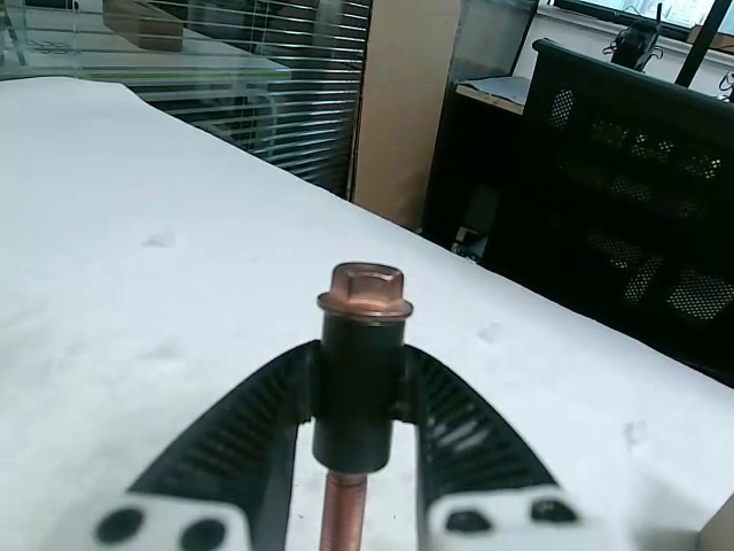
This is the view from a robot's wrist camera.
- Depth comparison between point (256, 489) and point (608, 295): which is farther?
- Point (608, 295)
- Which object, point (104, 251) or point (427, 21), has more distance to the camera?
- Point (427, 21)
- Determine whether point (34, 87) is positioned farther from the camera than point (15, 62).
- No
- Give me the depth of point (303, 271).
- ~15.3 inches
